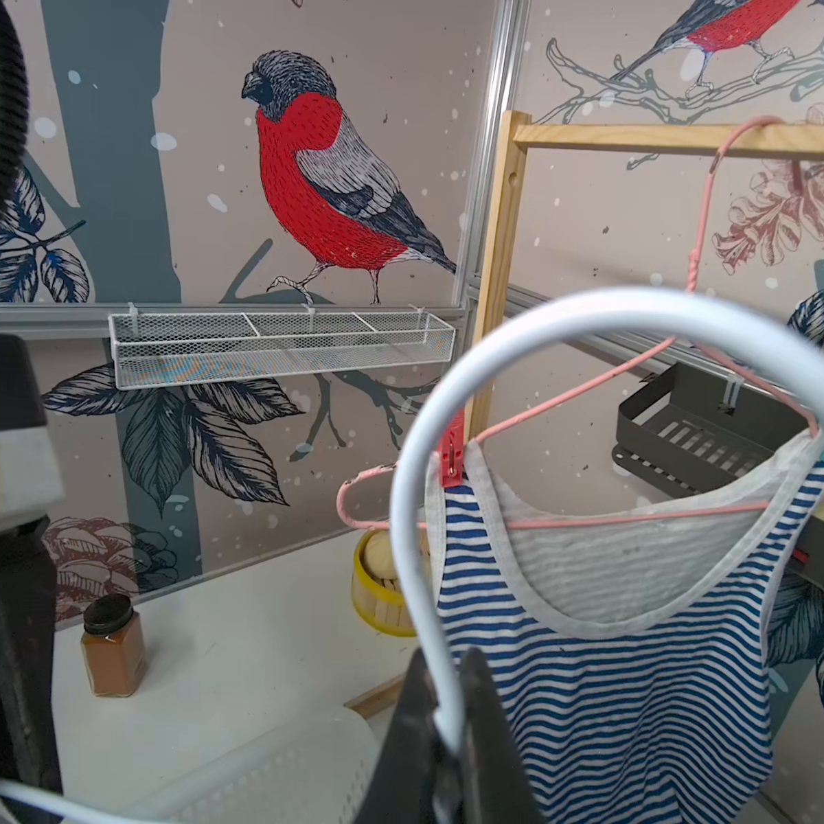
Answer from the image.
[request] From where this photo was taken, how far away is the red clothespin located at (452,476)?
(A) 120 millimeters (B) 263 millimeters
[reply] B
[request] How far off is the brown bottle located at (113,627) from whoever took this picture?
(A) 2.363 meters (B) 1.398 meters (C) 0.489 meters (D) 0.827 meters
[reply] C
